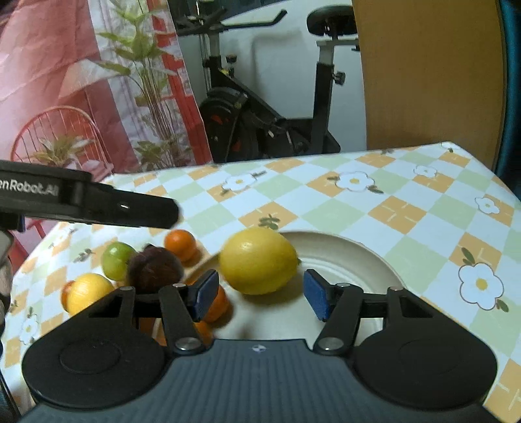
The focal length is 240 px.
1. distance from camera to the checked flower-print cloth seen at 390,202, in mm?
273 millimeters
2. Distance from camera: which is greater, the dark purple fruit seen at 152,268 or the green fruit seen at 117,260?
the green fruit
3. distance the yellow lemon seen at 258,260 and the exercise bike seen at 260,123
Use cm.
75.3 centimeters
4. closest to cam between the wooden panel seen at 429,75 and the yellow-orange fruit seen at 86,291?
the yellow-orange fruit
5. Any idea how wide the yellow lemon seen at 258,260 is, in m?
0.059 meters
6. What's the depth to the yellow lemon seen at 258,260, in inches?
7.1 inches
